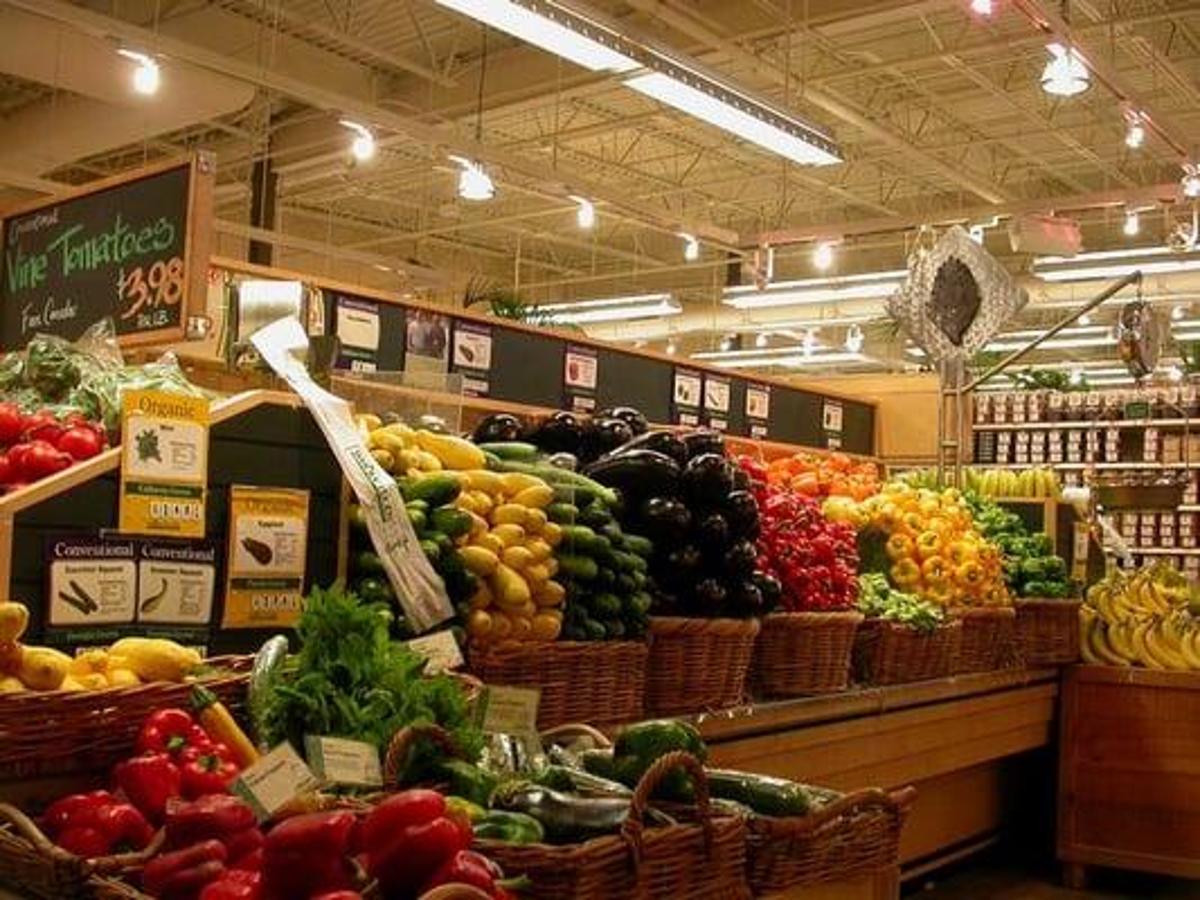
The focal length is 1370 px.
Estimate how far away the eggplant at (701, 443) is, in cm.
366.7
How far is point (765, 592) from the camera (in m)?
3.56
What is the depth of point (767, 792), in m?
2.32
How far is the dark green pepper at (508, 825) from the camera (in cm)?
187.1
